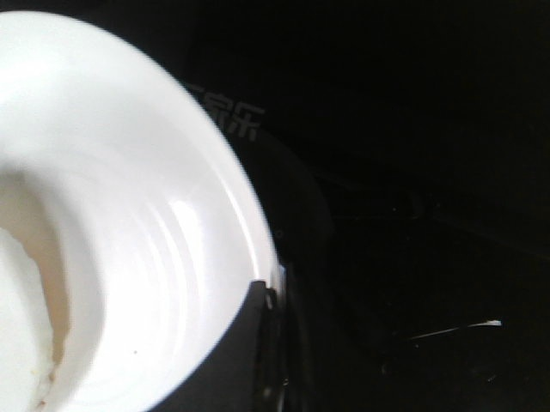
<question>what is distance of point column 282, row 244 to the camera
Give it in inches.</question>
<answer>5.6 inches</answer>
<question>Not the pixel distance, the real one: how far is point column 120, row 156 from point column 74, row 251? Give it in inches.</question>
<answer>1.6 inches</answer>
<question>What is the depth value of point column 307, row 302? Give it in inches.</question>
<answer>3.2 inches</answer>
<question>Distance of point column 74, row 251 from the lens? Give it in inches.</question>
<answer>5.7 inches</answer>
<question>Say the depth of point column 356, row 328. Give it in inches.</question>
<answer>5.8 inches</answer>
